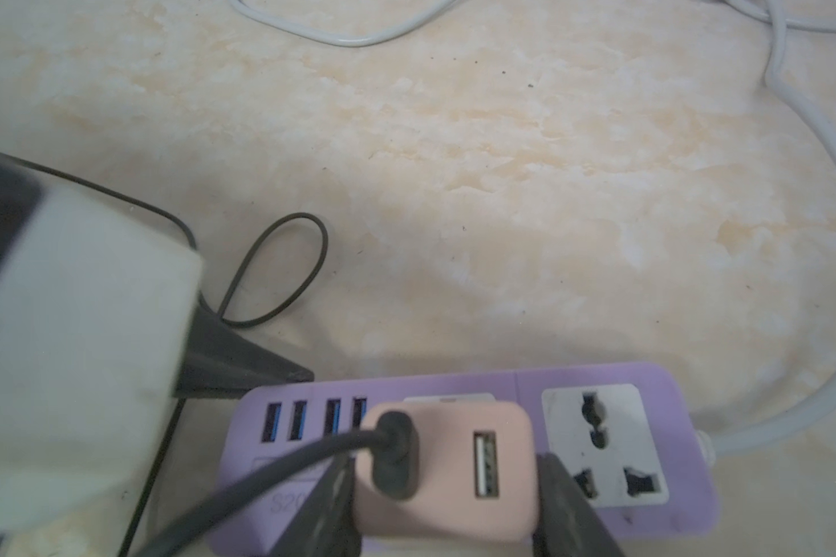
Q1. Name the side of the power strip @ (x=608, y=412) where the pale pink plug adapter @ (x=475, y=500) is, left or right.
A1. Left.

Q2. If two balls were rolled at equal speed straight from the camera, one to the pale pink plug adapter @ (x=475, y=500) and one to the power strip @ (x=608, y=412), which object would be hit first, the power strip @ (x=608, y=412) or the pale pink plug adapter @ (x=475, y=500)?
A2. The pale pink plug adapter.

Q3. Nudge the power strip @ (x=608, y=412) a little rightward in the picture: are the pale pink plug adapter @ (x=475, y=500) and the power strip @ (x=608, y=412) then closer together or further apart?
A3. Further apart.

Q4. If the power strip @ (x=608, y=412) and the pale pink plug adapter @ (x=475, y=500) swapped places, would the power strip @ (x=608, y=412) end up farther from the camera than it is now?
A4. No.

